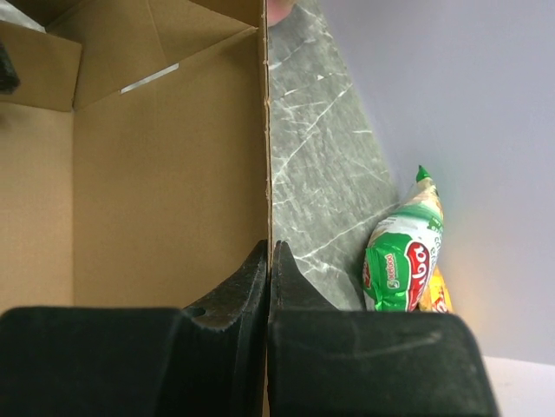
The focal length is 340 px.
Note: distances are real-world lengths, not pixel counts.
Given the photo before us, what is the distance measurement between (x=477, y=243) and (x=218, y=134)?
23.41 inches

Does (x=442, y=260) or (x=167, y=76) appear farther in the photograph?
(x=442, y=260)

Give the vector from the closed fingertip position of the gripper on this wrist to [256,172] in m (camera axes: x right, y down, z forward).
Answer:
(-0.009, -0.036, 0.029)

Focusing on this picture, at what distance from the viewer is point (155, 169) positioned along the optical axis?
0.697 ft

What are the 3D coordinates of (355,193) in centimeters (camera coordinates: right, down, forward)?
(11.7, -2.2, 55.8)

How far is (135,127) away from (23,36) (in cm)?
9.3

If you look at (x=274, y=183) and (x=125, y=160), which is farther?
(x=274, y=183)

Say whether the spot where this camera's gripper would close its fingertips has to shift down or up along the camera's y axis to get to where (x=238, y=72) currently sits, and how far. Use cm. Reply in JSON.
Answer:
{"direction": "up", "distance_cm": 9.1}

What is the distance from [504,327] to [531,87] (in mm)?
451

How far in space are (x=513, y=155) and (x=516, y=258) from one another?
19.0 centimetres

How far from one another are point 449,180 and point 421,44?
9.17 inches

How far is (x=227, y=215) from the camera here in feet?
0.606

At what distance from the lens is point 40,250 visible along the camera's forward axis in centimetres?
24.3

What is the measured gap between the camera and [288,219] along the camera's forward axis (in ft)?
1.436

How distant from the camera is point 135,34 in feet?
0.711

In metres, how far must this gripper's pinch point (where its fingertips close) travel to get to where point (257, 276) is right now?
0.049

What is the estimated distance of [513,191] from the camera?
548 mm

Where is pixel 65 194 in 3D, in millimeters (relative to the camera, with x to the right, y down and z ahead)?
(-167, -9, 258)

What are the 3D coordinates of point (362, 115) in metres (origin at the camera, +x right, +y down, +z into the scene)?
(0.142, -0.163, 0.615)

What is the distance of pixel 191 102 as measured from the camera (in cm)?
20.0

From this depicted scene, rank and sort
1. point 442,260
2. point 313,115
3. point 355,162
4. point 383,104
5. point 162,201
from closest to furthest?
point 162,201, point 313,115, point 355,162, point 383,104, point 442,260

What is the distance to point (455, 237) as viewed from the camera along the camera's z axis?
64.3 centimetres

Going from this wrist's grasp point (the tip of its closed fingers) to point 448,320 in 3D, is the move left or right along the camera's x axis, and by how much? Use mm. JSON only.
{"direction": "right", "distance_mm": 22}

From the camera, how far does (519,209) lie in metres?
0.555

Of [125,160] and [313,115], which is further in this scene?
[313,115]

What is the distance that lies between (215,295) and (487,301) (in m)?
0.725

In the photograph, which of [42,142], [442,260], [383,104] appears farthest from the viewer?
[442,260]
